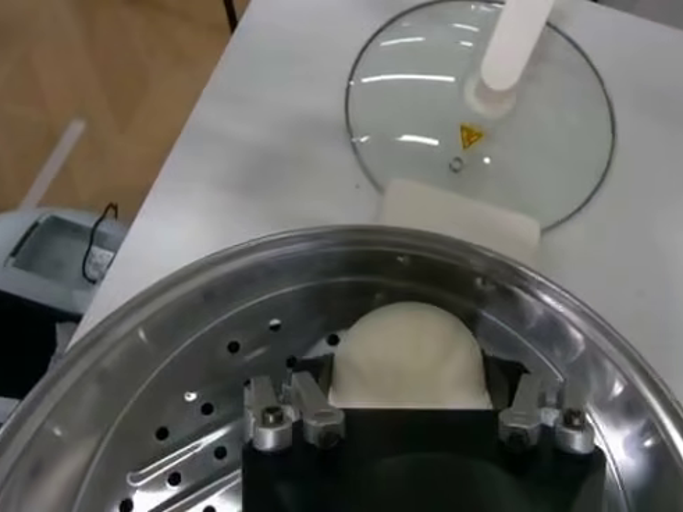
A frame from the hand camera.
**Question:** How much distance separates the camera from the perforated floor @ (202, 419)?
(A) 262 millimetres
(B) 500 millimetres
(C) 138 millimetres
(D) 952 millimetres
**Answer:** A

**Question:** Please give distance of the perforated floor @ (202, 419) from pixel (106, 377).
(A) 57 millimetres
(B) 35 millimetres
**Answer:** A

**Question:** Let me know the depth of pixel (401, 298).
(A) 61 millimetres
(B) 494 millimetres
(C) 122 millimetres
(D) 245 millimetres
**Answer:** D

